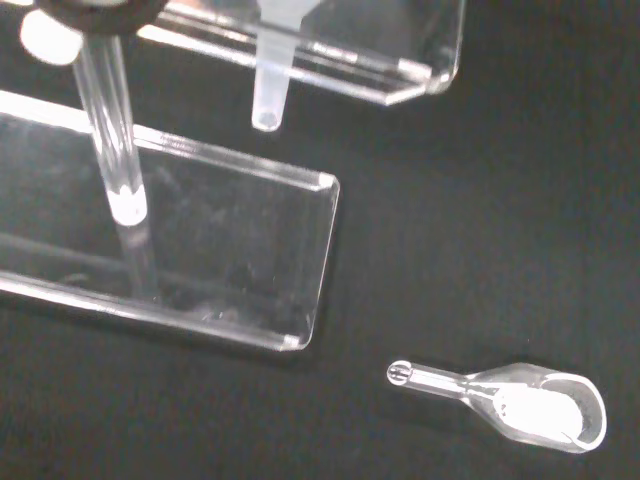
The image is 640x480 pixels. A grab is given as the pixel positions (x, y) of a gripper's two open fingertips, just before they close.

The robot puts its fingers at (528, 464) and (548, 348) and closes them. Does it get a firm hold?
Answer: Yes

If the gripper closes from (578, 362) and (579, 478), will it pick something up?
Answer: Yes

